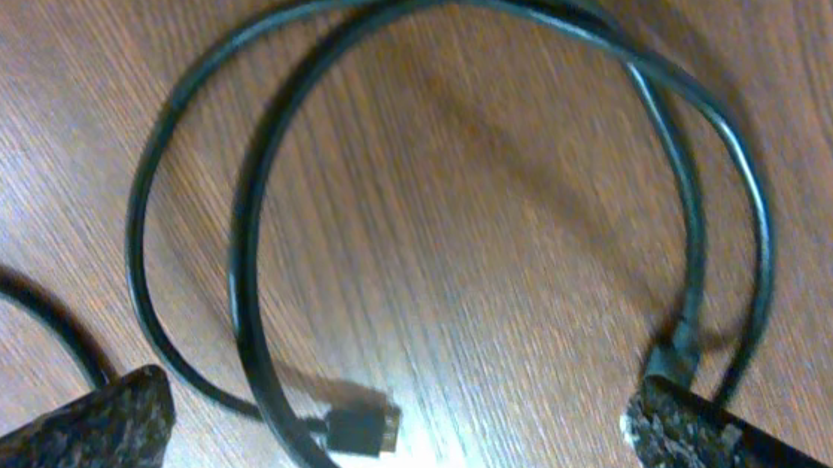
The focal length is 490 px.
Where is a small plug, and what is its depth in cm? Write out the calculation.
Position in the image: (362, 428)
Edges: (328, 432), (397, 432)
Size in pixels = 397 - 328 = 69 px
Actual size ~ 2.7 cm
Distance from the camera = focal length * actual size / size in pixels = 490 * 2.7 / 69 = 19.2 cm
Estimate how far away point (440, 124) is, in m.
0.15
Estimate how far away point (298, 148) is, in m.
0.16
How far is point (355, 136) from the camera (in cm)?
15.7
